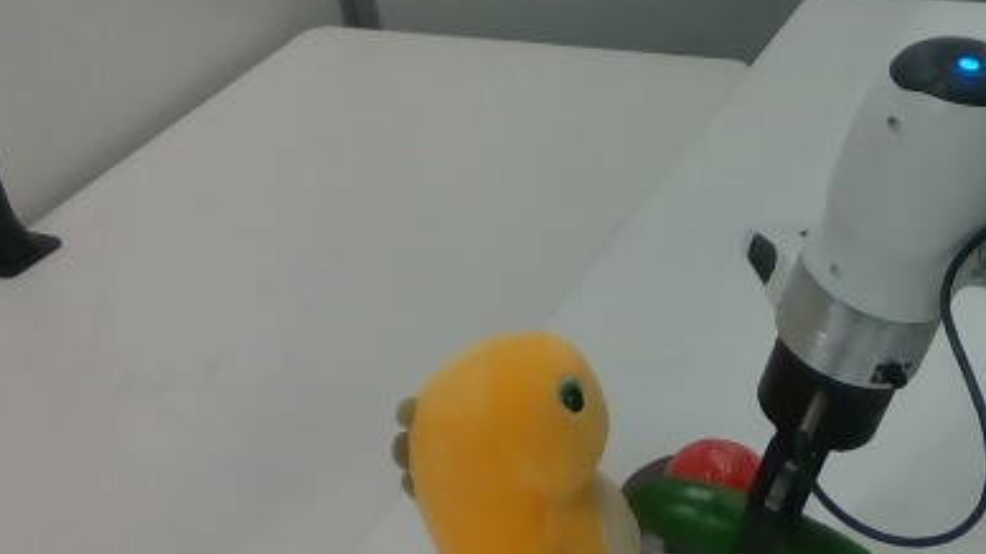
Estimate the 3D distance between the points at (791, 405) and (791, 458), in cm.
3.5
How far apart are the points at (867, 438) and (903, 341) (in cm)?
8.4
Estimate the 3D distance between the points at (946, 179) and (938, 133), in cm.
2.4
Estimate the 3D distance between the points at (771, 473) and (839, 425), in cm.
5.2
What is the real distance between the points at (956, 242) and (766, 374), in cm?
15.2
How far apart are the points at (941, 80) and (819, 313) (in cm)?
14.1
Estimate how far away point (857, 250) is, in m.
0.795
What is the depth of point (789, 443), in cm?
87.8
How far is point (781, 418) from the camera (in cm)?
87.4
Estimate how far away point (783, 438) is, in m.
0.878
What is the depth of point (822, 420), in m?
0.863
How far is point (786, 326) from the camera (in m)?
0.846
